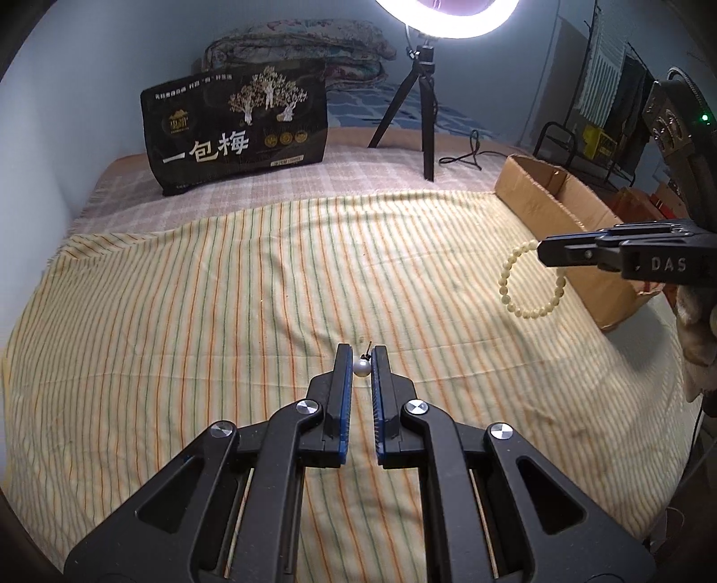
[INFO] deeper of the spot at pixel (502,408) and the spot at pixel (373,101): the spot at pixel (373,101)
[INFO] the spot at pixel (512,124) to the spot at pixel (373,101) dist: 155.0cm
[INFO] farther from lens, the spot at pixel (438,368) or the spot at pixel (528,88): the spot at pixel (528,88)
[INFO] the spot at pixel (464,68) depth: 129.5cm
